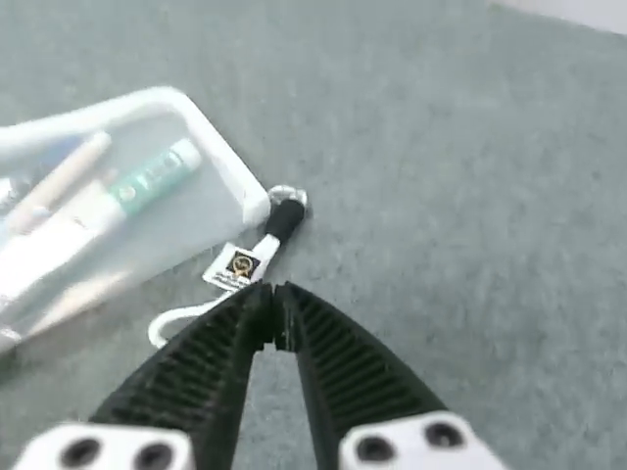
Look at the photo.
**Question:** quick check: the surface at (493, 42) or the pouch located at (108, 196) closer to cam? Answer in a sentence.
**Answer:** Of the surface at (493, 42) and the pouch located at (108, 196), nearest the camera position is the pouch located at (108, 196).

**Question:** which is deeper the surface at (504, 50) or the surface at (272, 132)
Answer in a sentence.
**Answer:** From the camera's viewpoint, the farther of the surface at (504, 50) and the surface at (272, 132) is the surface at (504, 50).

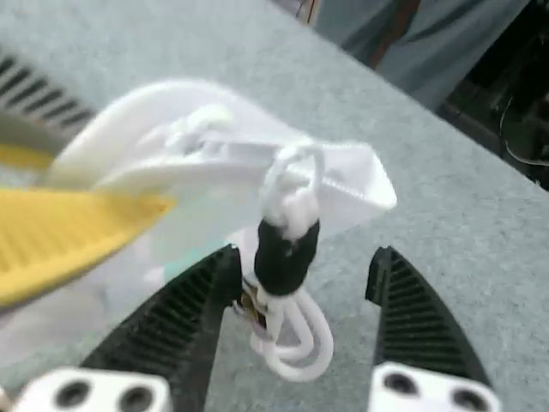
**Question:** quick check: the surface at (142, 65) or the black bead located at (282, 251) closer to cam? Answer in a sentence.
**Answer:** Of the surface at (142, 65) and the black bead located at (282, 251), nearest the camera position is the black bead located at (282, 251).

**Question:** which is deeper the surface at (129, 235) or the surface at (489, 119)
Answer in a sentence.
**Answer:** From the camera's viewpoint, the farther of the surface at (129, 235) and the surface at (489, 119) is the surface at (489, 119).

